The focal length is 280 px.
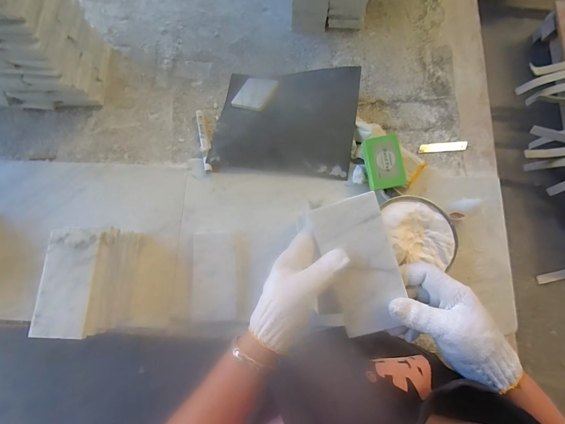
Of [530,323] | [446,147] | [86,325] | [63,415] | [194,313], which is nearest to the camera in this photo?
[86,325]

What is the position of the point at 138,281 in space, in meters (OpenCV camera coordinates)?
(-0.257, 0.123, 0.501)

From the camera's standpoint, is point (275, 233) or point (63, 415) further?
point (63, 415)

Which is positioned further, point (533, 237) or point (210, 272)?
point (533, 237)

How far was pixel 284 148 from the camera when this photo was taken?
1.766 ft

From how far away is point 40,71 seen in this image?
0.507 metres

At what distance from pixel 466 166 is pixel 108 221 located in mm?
709

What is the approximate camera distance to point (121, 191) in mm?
556

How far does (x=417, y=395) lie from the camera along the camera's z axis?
0.815ft

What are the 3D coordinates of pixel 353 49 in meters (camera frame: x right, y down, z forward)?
(0.156, -0.356, 0.617)

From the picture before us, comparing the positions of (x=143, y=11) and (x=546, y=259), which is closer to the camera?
(x=143, y=11)

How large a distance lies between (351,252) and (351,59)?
1.599 feet

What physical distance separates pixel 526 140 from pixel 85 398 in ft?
7.816

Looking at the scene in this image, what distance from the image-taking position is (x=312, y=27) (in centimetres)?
61.9

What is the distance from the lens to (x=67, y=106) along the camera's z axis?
0.604 m

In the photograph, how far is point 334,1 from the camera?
0.565m

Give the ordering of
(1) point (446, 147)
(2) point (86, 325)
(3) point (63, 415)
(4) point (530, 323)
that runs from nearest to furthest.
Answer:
(2) point (86, 325)
(1) point (446, 147)
(3) point (63, 415)
(4) point (530, 323)

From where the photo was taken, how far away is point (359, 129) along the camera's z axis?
0.541 metres

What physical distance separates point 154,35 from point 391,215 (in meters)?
0.648

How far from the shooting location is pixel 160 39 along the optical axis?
63.7cm

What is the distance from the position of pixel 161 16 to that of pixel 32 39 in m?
0.287

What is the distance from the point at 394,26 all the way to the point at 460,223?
45.4 centimetres

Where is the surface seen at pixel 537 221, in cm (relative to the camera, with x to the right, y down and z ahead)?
(134.2, 4.7, 148.3)
